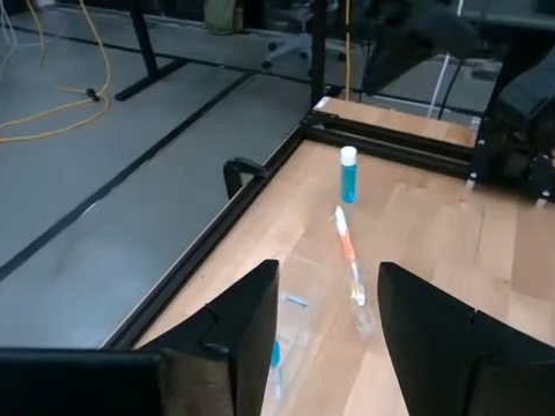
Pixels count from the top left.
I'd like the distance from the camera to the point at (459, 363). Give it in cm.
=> That's 6.1 centimetres.
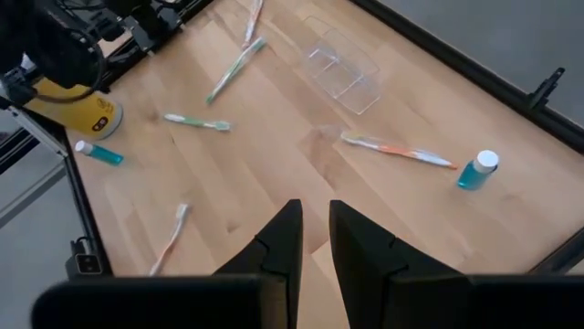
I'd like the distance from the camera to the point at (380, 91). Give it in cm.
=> That's 52.6 centimetres.
